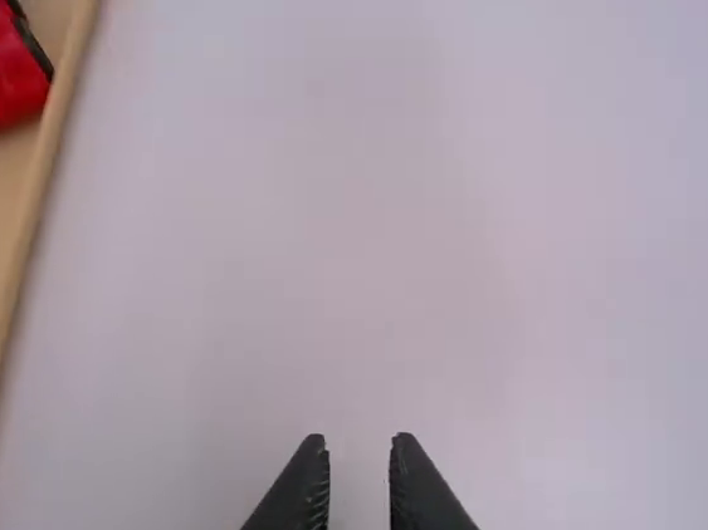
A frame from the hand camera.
pixel (x=594, y=459) vs pixel (x=332, y=43) closest	Pixel (x=594, y=459).
pixel (x=284, y=309) camera distance	16.2 cm.
pixel (x=159, y=260) depth estimate	16.9 cm.
depth difference (pixel (x=584, y=69) farther than pixel (x=464, y=482))	7.0 cm.
pixel (x=78, y=403) depth (from camera)	14.8 cm.
pixel (x=584, y=69) ↔ pixel (x=159, y=260) distance	18.8 cm.
spatial distance pixel (x=332, y=43) to pixel (x=594, y=459)	18.8 cm.
pixel (x=464, y=482) distance from pixel (x=284, y=309)	7.7 cm.
